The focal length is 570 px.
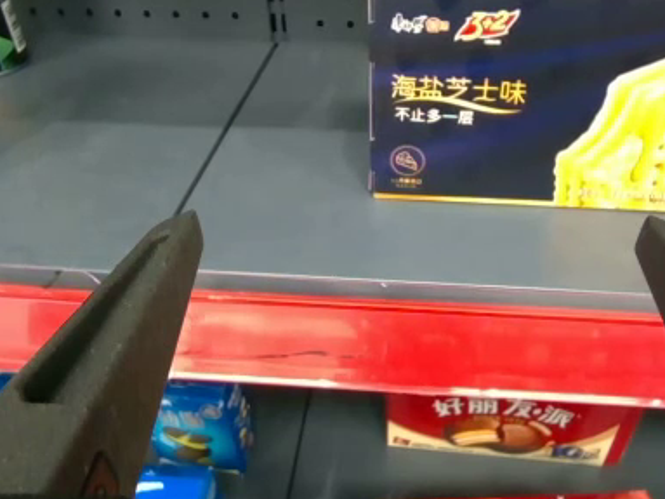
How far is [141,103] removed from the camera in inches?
15.34

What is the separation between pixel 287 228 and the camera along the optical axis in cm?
27.5

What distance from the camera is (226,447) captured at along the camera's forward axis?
588mm

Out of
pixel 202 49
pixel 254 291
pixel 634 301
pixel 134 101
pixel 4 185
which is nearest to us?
pixel 634 301

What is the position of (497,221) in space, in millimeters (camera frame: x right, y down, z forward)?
(80, -13, 268)

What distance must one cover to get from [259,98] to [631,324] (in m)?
0.268

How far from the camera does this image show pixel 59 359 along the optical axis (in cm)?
8.6

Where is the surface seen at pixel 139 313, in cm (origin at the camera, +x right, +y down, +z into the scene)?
(-3.1, 1.0, 9.6)

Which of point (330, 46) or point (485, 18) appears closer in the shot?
point (485, 18)

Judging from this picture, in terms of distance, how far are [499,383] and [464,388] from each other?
1.5cm

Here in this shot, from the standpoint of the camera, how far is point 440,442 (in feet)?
1.999

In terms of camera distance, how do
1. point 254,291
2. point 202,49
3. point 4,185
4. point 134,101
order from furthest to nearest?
point 202,49 > point 134,101 > point 4,185 > point 254,291

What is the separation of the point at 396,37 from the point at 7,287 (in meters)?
0.206

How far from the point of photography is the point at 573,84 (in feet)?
0.771

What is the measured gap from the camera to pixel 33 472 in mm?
68

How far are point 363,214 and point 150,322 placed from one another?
0.188 metres

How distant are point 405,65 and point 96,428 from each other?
0.204 meters

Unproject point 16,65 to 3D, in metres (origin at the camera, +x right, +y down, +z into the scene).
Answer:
(-0.236, -0.139, 0.447)

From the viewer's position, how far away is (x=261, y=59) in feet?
1.414

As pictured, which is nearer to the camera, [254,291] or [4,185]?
[254,291]

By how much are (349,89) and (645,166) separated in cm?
20.1

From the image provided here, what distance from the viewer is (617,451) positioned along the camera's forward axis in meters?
0.572

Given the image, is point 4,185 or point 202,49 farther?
point 202,49
